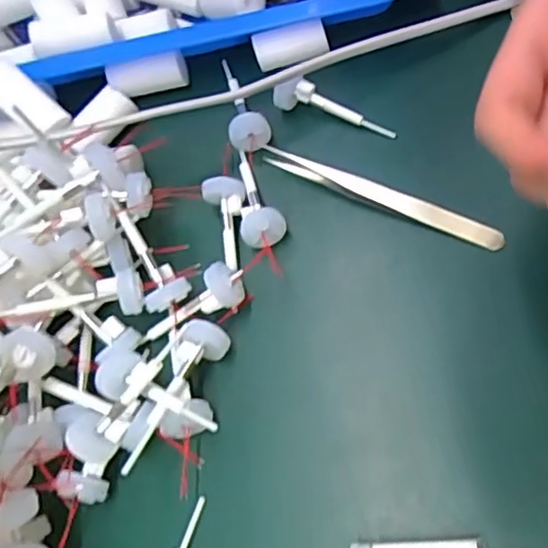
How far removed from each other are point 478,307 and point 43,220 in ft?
0.644

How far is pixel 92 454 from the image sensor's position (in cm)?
26.3

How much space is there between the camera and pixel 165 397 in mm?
259

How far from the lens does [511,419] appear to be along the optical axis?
0.805ft

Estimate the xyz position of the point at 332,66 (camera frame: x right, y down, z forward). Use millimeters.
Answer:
(33, -110, 311)

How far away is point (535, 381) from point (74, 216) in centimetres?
21.3

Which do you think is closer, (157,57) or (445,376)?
(445,376)

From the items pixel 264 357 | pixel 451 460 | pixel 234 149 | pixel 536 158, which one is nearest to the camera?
pixel 536 158

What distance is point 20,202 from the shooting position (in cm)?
28.8

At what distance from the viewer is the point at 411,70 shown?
0.321 meters

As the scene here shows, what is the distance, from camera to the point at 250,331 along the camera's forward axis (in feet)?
0.945

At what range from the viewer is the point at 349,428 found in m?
0.256

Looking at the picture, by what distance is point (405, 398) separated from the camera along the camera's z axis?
0.258m

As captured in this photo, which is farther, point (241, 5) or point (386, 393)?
point (241, 5)

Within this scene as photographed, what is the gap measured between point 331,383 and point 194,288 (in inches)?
3.05

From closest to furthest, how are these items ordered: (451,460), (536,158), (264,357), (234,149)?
(536,158)
(451,460)
(264,357)
(234,149)

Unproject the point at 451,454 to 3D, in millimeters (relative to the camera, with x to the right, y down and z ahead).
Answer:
(76, 77, 247)

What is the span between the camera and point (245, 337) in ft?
0.944

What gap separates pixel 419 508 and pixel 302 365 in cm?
7.9

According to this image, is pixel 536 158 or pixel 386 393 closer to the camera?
pixel 536 158

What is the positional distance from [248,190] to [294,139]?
42 millimetres

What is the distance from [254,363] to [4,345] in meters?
0.098

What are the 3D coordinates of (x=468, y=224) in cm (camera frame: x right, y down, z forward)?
(9.3, -2.4, 27.1)
